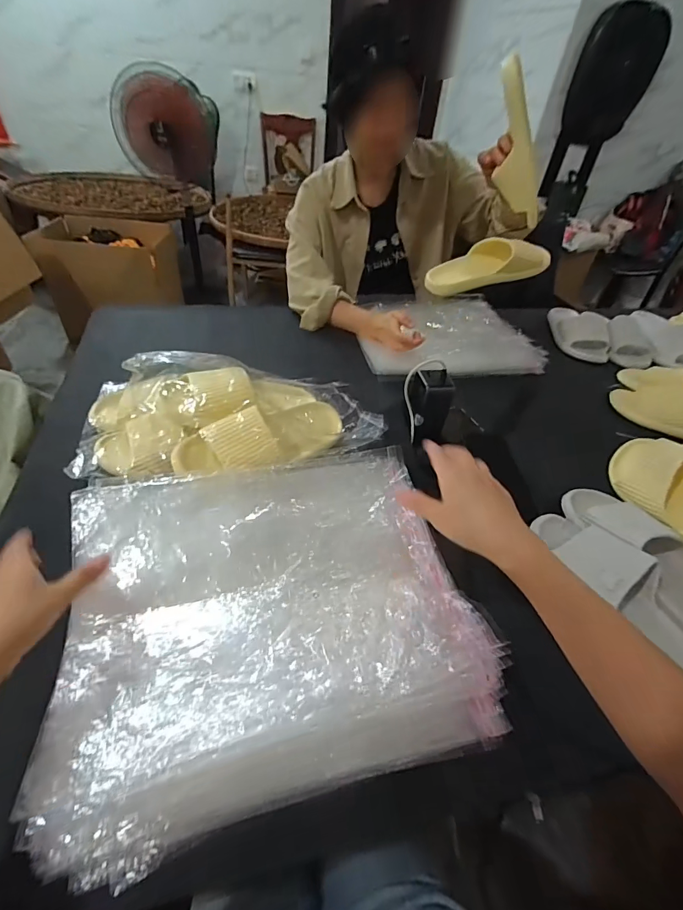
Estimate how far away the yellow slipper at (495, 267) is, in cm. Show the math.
Edges: (424, 281), (549, 252)
True size across the view: about 24.1 cm
Size in the image = sqrt((549 - 424)^2 + (281 - 252)^2) = 128 px
Focal length: about 400 px
Depth = focal length * true size / size in the image = 400 * 24.1 / 128 = 75.3 cm
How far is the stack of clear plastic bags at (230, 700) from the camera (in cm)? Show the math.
Edges: (40, 727), (507, 727)
True size across the view: about 48.3 cm
Size in the image = 507 - 40 = 467 px
Depth = focal length * true size / size in the image = 400 * 48.3 / 467 = 41.4 cm
